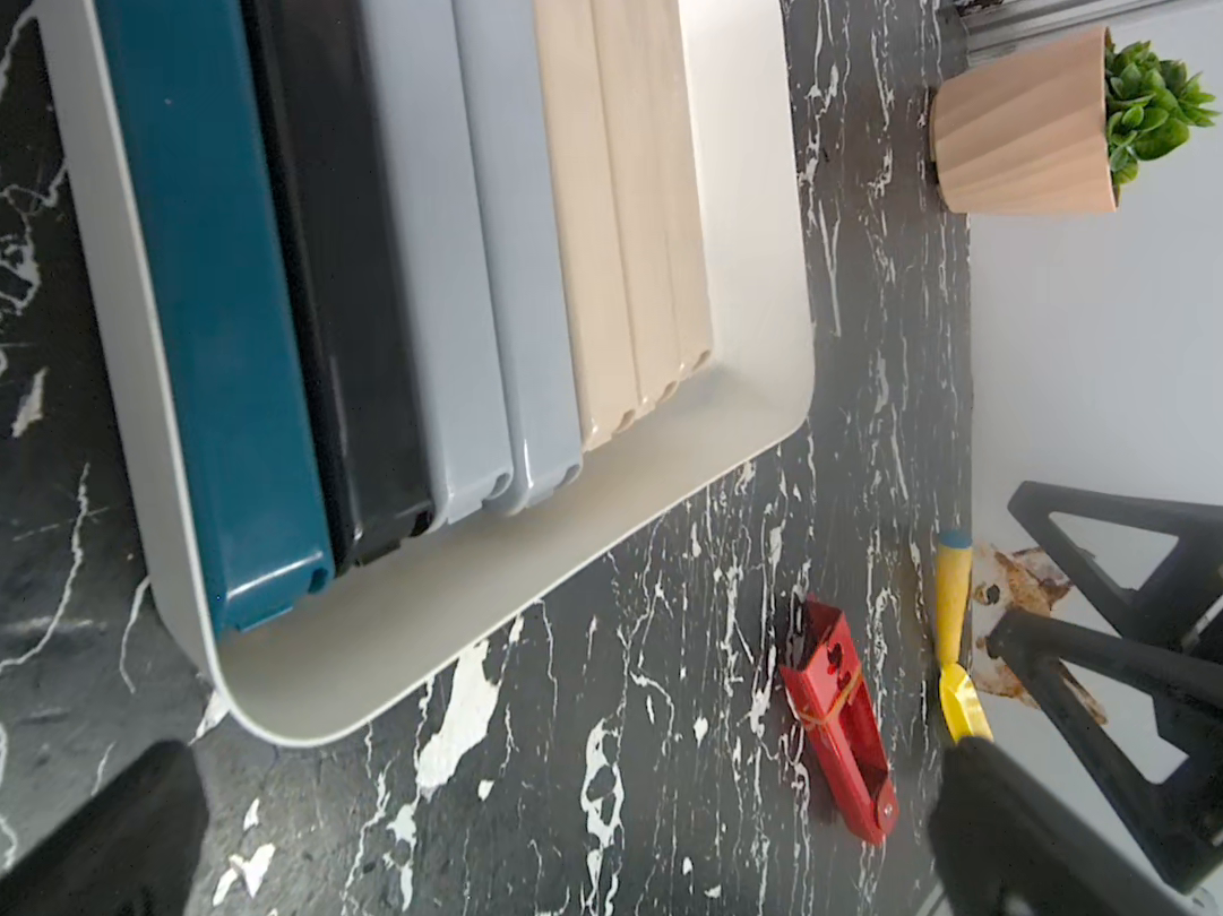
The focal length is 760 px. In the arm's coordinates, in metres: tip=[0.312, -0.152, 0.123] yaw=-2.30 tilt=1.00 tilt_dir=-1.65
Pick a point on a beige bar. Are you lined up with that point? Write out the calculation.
Beige bar: at (593, 274)
Spot straight below the gripper: (230, 645)
Gap right in the picture ≈ 0.097 m
Gap up in the picture ≈ 0.080 m
Picture right, in the arm's axes = (cos(yaw), sin(yaw)) = (cos(-2.30), sin(-2.30)) = (-0.666, -0.746)
Picture up, in the arm's axes = (-sin(yaw), cos(yaw)) = (0.746, -0.666)
Move = gap right · picture right + gap up · picture up = 0.097 · (-0.666, -0.746) + 0.080 · (0.746, -0.666) = (-0.005, -0.126) m
Goal = tip + move = (0.312, -0.152) + (-0.005, -0.126) = (0.307, -0.278) m
Length of the move = √((-0.005)² + (-0.126)²) = 0.126 m
Lined up (within 0.02 m)? 0.126 ≥ 0.02, so no
